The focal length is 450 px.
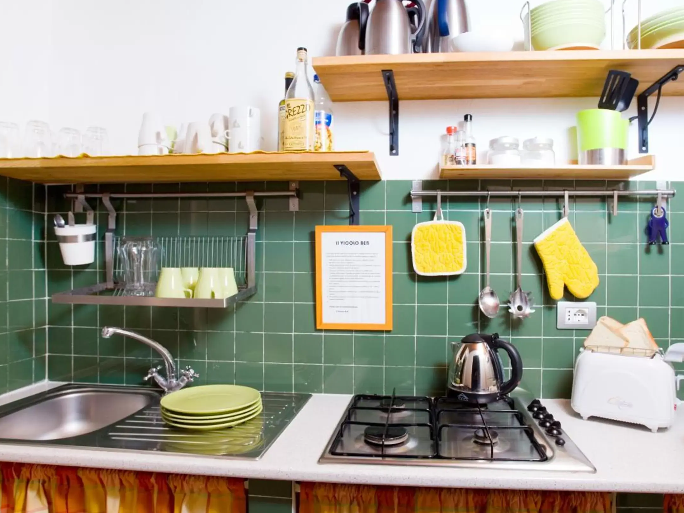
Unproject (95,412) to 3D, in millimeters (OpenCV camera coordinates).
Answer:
(-875, 559, 1694)

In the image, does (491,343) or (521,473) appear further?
(491,343)

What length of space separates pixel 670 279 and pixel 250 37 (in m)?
1.70

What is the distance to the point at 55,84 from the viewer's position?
5.87ft

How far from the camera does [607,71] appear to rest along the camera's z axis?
1281mm

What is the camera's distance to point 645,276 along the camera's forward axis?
142 cm

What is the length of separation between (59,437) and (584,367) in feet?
5.66

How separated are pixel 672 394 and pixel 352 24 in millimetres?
1488

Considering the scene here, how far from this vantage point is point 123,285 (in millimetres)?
1688

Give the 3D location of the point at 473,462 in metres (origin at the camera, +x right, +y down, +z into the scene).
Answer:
(0.31, 0.48, 1.01)

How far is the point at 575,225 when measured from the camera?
1452 millimetres

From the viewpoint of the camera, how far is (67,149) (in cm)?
160

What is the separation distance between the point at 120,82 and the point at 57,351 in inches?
40.5

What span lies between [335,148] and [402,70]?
0.38 metres

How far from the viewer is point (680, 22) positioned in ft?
3.84

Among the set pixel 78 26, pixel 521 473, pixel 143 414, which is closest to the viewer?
pixel 521 473

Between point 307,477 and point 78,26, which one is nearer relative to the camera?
point 307,477

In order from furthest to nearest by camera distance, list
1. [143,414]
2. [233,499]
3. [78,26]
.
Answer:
[78,26] → [143,414] → [233,499]

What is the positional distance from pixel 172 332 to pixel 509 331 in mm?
1211

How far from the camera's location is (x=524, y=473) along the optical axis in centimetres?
97

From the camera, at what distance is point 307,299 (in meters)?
1.61

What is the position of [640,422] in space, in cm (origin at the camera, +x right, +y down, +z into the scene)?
(84, 47, 117)

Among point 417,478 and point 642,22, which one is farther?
point 642,22
